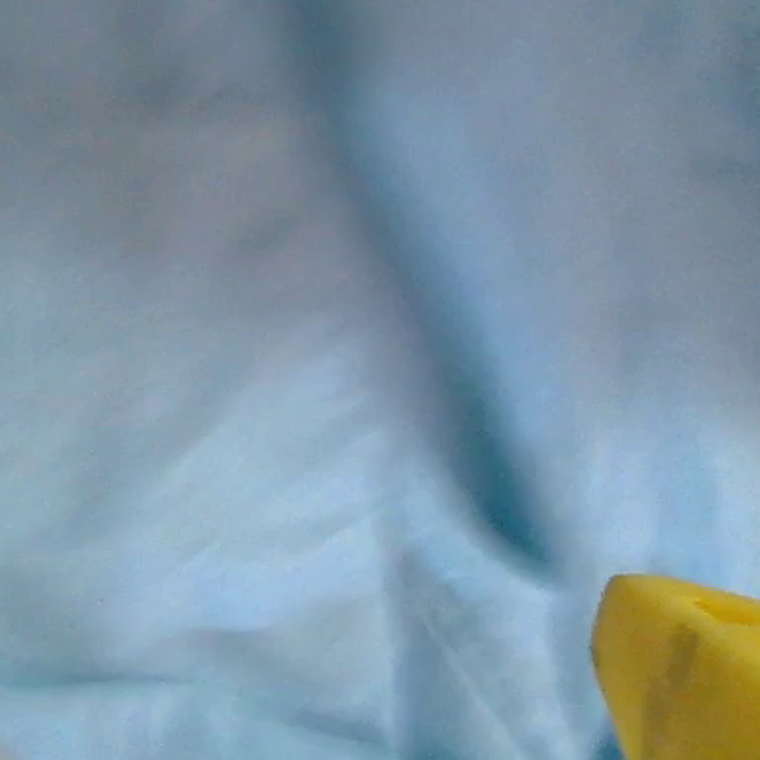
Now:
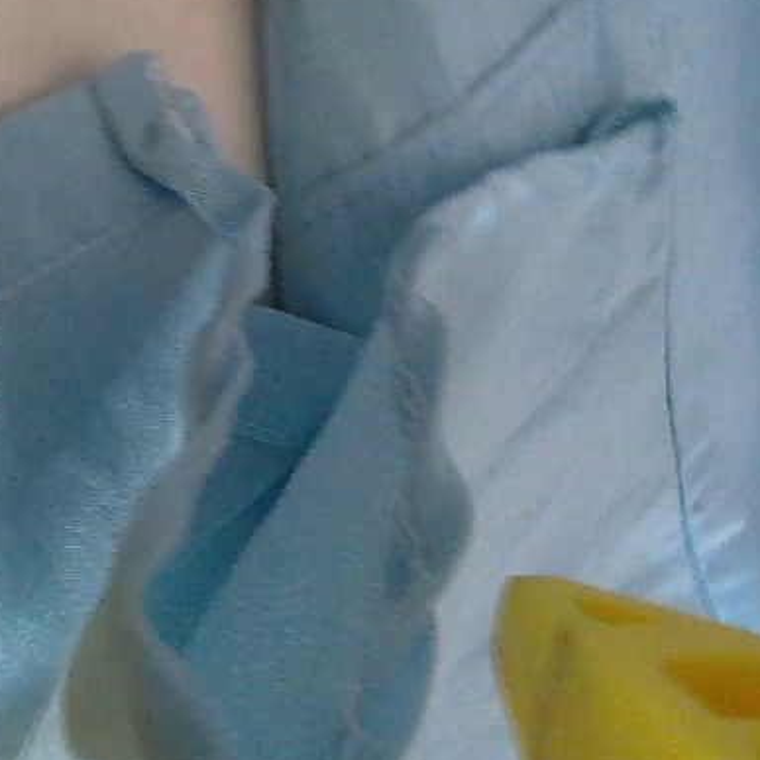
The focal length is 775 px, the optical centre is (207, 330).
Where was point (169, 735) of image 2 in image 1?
out of view
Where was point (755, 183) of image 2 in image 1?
out of view
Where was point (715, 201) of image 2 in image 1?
out of view
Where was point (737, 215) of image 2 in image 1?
out of view
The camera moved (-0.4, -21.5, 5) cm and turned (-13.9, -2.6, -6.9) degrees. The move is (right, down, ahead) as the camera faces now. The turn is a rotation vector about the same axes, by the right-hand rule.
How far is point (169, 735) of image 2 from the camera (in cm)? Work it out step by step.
Same point in image 1: out of view, so can't triangulate
Estimated depth ≈ 8.8 cm
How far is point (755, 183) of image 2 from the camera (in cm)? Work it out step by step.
Same point in image 1: out of view, so can't triangulate
Estimated depth ≈ 19.8 cm
